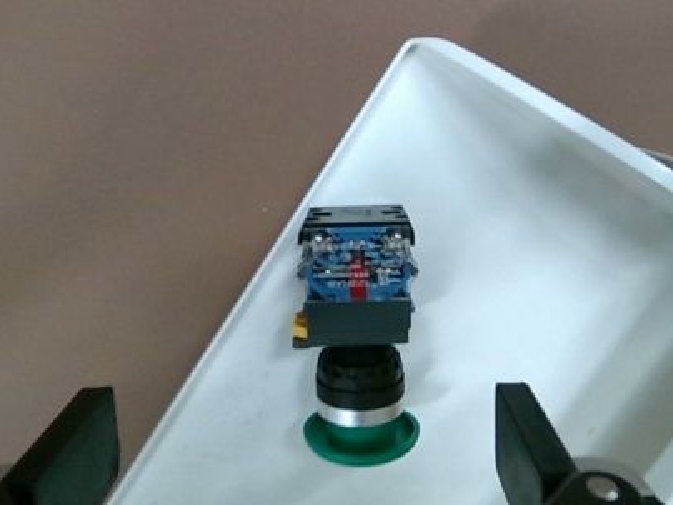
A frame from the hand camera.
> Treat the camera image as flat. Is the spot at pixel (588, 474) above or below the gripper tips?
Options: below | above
below
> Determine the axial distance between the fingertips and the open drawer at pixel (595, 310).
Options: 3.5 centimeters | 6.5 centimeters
6.5 centimeters
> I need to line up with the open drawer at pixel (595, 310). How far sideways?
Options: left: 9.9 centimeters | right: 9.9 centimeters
right: 9.9 centimeters
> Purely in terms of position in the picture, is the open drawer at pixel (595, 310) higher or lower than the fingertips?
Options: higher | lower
higher
